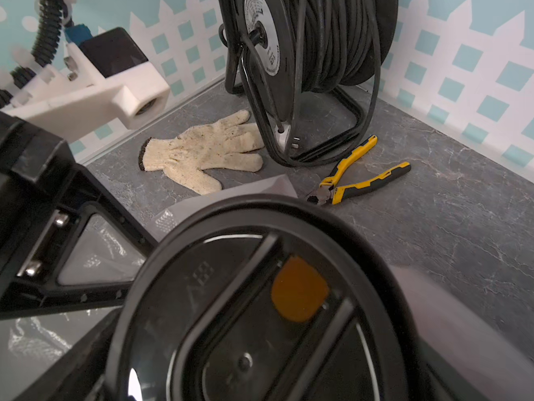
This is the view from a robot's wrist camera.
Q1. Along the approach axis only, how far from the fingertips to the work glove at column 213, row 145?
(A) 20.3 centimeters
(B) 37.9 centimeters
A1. B

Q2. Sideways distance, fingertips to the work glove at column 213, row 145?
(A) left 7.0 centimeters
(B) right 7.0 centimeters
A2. A

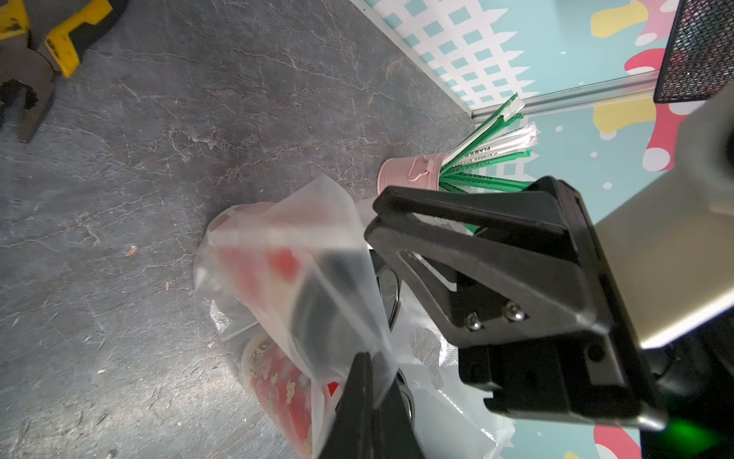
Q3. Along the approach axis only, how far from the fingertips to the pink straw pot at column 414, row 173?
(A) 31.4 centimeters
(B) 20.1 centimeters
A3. A

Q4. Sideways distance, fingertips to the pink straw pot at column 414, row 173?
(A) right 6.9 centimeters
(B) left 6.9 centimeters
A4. A

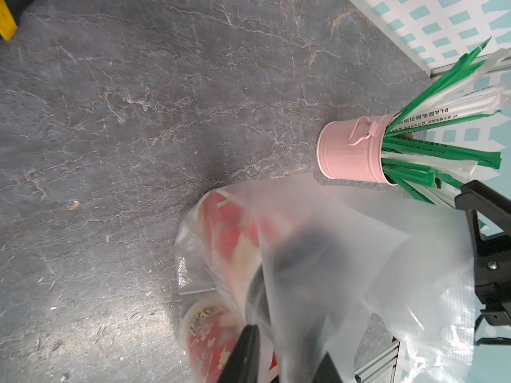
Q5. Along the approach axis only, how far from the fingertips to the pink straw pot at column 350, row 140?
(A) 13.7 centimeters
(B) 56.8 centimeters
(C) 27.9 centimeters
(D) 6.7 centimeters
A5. C

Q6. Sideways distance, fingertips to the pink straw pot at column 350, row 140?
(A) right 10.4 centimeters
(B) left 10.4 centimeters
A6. A

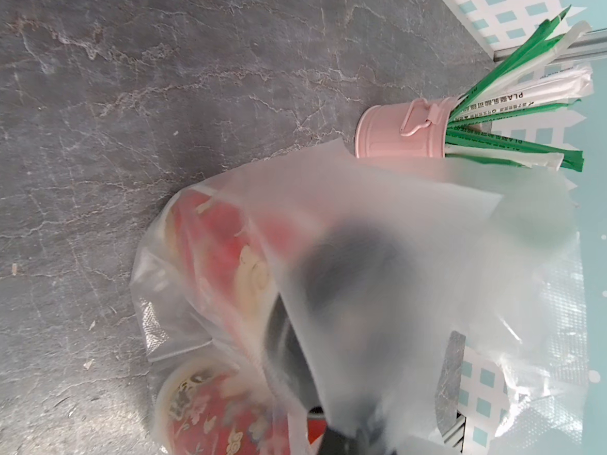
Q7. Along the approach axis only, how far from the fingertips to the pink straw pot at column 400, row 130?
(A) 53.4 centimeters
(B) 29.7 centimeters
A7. B

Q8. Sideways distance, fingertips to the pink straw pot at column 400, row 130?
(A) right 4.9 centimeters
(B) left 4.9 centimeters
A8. A

